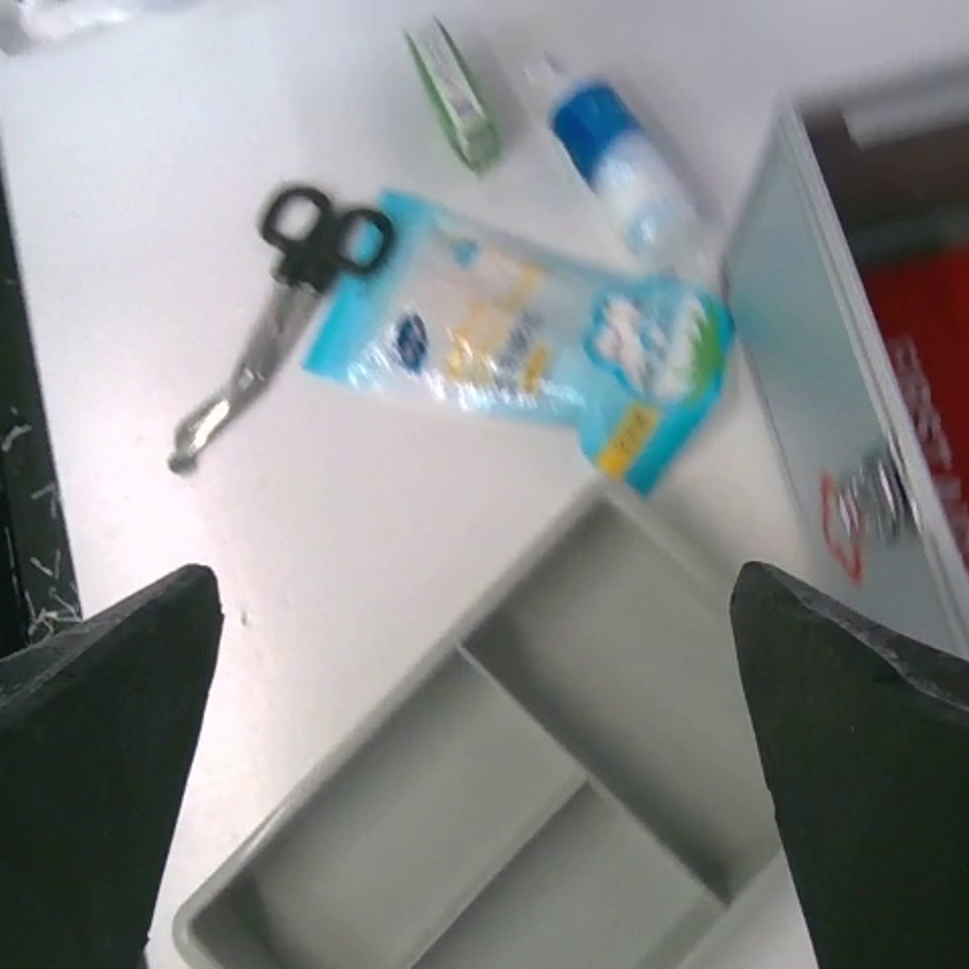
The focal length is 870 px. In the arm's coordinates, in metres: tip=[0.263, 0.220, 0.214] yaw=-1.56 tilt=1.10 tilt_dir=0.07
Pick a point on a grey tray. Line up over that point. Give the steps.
Grey tray: at (509, 808)
Where the gripper would land: (539, 631)
Gap right in the picture ≈ -0.013 m
Gap up in the picture ≈ -0.068 m
Picture right, in the arm's axes = (cos(yaw), sin(yaw)) = (cos(-1.56), sin(-1.56)) = (0.011, -1.000)
Picture up, in the arm's axes = (-sin(yaw), cos(yaw)) = (1.000, 0.011)
Move = gap right * picture right + gap up * picture up = -0.013 * (0.011, -1.000) + (-0.068) * (1.000, 0.011) = (-0.068, 0.012) m
Target = tip + move = (0.263, 0.220) + (-0.068, 0.012) = (0.195, 0.232) m
Distance to move = sqrt((-0.068)^2 + 0.012^2) = 0.069 m
Already lined up (within 0.02 m)? 0.069 >= 0.02, so no
